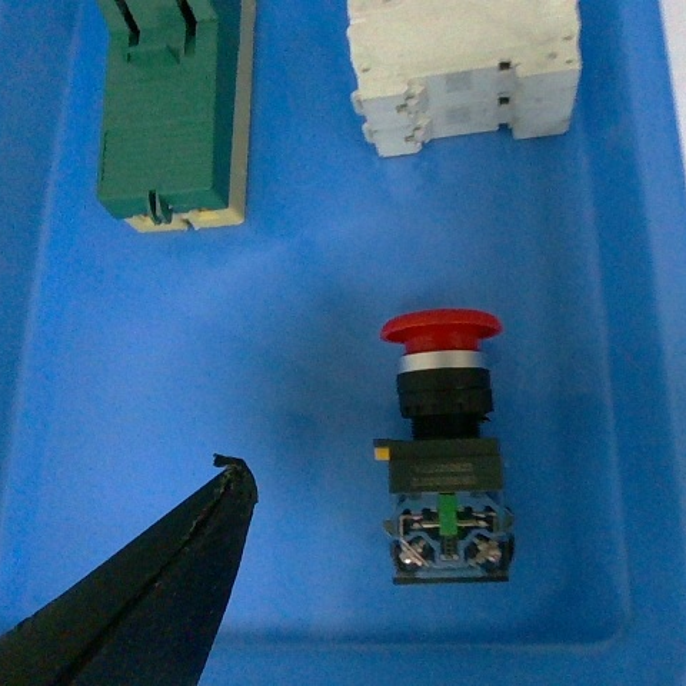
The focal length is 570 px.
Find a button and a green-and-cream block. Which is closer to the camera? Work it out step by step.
Button: at (442, 445), depth ≈ 15.7 cm
Green-and-cream block: at (173, 113), depth ≈ 19.4 cm
Comparison: 15.7 < 19.4
Closer to the camera: button
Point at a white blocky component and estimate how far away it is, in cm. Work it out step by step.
Location: (466, 72)
Endpoints: (356, 78), (579, 78)
Size in the image = 579 - 356 = 223 px
Physical size ≈ 7.2 cm
Depth = focal length · physical size / size in the image = 570 · 7.2 / 223 = 18.4 cm
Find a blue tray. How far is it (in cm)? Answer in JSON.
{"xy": [109, 400], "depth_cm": 20.5}
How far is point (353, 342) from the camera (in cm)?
20.0
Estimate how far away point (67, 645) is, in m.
0.060
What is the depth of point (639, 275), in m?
0.177
